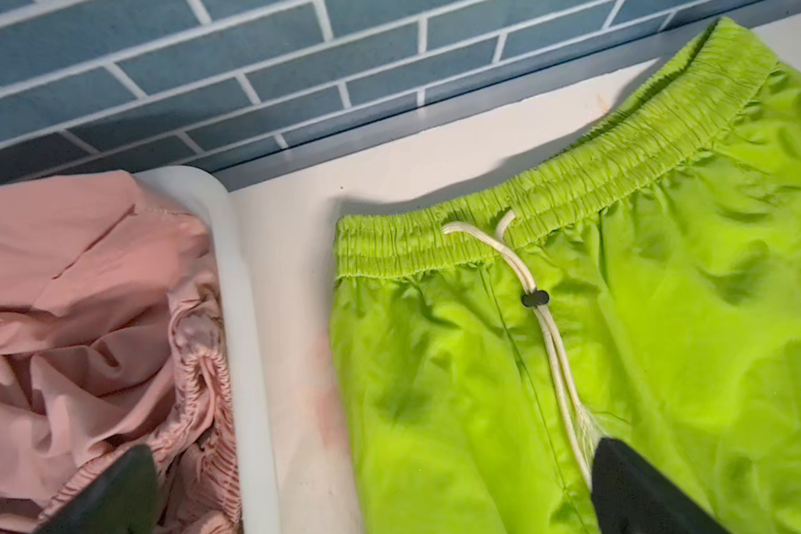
Q1. On a centred gripper, which side is a bumper pad against the pale drawstring @ (x=585, y=429) least needed, left or right?
A1. left

Q2. Taking x to grow rightward, would the offset dx = x_centre - x_object for the green shorts @ (x=783, y=289) be negative or positive?
A2. negative

Q3. When adding a border on one side to centre the white basket @ (x=188, y=185), which side gets the border, right or left?
A3. left

